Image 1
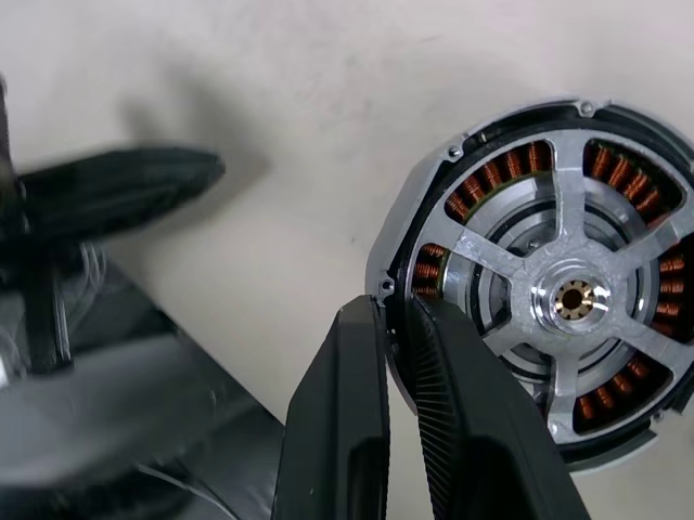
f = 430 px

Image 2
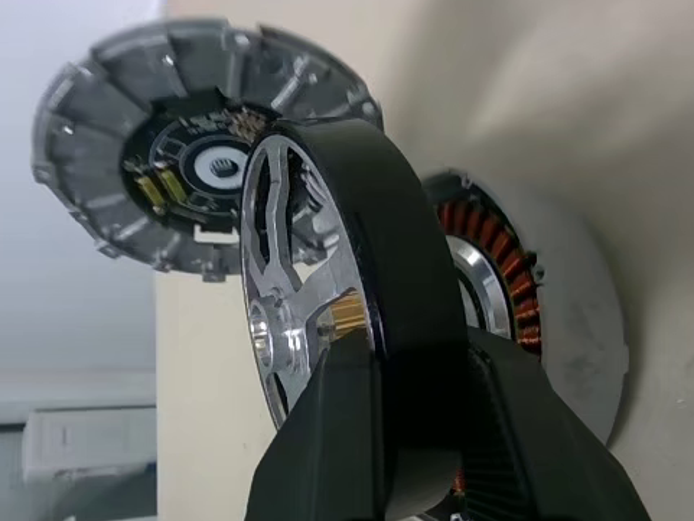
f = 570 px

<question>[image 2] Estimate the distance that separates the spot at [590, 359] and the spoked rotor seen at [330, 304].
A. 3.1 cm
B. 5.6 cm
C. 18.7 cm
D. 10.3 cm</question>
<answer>B</answer>
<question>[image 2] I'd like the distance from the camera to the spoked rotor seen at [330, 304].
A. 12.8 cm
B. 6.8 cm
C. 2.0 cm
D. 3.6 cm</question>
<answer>A</answer>
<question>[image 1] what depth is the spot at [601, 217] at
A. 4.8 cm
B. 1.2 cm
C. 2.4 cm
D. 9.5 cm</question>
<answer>D</answer>
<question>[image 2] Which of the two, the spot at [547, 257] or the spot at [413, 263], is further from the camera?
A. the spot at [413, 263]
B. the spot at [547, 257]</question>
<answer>B</answer>
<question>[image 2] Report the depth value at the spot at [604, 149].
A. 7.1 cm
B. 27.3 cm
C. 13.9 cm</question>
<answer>C</answer>
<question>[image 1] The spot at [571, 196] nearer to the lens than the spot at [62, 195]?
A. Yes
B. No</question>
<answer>A</answer>
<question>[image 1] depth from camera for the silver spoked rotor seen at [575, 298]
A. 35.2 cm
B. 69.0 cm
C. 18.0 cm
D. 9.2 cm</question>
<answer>D</answer>
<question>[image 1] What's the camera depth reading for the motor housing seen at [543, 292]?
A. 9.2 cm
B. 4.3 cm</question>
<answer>A</answer>
